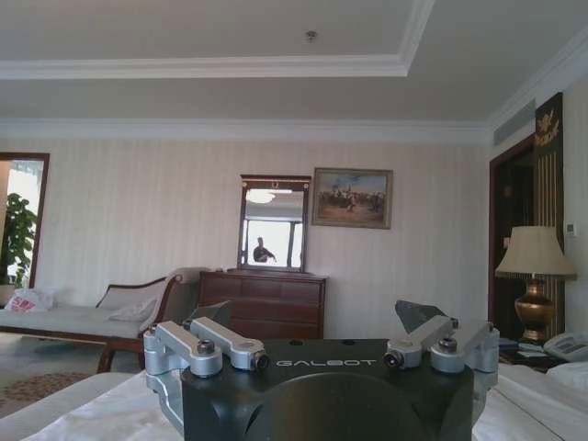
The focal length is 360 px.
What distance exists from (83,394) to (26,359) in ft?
7.69

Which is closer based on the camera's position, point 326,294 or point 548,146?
point 548,146

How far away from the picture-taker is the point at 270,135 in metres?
3.92

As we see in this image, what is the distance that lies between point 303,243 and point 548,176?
214.9 centimetres

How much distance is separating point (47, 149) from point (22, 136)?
0.37m

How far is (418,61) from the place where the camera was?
2.61m

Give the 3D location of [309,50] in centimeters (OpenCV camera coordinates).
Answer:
(10.8, -132.7, 276.4)

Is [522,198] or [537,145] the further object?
[522,198]

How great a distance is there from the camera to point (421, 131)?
3.73 m

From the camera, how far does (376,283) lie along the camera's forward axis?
3.64 metres

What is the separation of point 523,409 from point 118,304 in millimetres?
3756

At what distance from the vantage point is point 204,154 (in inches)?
156.79

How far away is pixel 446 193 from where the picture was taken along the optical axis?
143.36 inches

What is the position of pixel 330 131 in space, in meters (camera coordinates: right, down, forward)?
(0.373, -0.981, 3.844)

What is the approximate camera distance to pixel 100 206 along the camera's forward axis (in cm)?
405.4

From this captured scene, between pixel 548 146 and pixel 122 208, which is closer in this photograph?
pixel 548 146

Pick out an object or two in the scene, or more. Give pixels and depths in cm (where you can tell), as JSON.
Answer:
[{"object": "framed painting", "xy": [351, 197], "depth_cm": 374.9}, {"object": "lamp", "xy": [537, 276], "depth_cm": 220.3}, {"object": "dark dresser", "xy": [262, 303], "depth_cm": 327.4}, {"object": "daybed", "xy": [88, 316], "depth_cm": 333.5}, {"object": "mirror", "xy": [273, 223]}]

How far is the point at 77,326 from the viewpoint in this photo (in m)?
3.17
